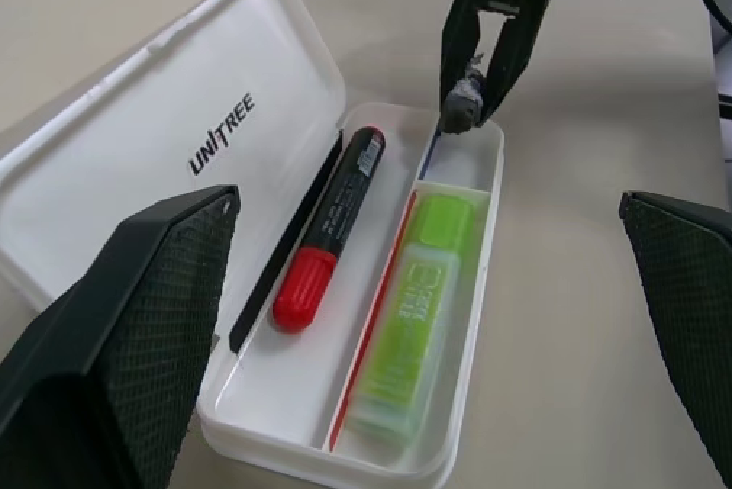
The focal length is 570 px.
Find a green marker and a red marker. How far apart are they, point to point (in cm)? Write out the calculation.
Green marker: pixel (392, 393), depth ≈ 21.5 cm
Red marker: pixel (302, 292), depth ≈ 23.9 cm
Offset in the image plane ≈ 5.0 cm
Depth offset = 23.9 − 21.5 = 2.4 cm
Distance = √(offset in the image plane² + depth offset²) = √(5.0² + 2.4²) = 5.5 cm
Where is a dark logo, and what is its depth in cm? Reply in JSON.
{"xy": [218, 137], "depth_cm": 23.3}
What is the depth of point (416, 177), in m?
0.30
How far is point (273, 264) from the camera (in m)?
0.26
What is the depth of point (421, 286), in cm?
25.1
